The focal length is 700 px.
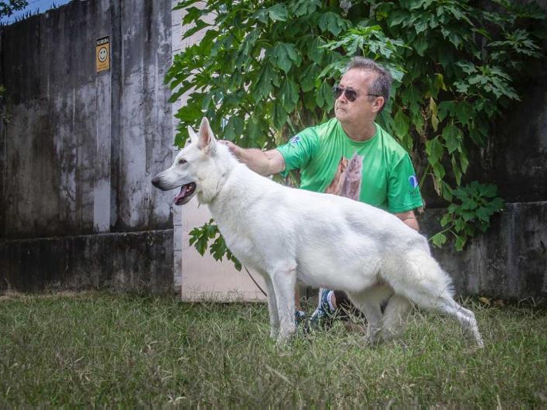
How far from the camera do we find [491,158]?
5604mm

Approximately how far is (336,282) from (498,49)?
3008 millimetres

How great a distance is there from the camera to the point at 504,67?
5.35m

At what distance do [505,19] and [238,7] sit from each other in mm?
2096

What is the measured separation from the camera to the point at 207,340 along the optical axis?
3321mm

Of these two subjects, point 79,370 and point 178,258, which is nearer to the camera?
point 79,370

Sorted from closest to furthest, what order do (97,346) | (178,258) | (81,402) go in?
(81,402) → (97,346) → (178,258)

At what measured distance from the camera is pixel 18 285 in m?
9.38

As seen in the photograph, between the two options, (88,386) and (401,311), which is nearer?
(88,386)

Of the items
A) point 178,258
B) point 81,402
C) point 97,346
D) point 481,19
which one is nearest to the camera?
point 81,402

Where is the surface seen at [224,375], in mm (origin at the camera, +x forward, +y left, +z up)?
(2515, 177, -612)

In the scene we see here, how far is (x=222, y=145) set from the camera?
3439 mm

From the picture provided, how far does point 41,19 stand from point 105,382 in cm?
826

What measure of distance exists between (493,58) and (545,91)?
465 mm

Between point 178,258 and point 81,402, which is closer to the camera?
point 81,402

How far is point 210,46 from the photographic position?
4957 millimetres

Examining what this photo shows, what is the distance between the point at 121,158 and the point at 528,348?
5975 mm

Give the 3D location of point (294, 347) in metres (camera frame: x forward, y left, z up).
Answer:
(2.93, -0.09, -0.60)

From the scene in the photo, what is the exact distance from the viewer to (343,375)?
2564 millimetres

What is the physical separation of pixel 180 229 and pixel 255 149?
354 cm

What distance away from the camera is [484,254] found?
18.0 feet

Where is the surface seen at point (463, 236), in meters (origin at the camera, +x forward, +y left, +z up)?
(5.47, -1.48, -0.25)

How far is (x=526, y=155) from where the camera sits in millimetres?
5444
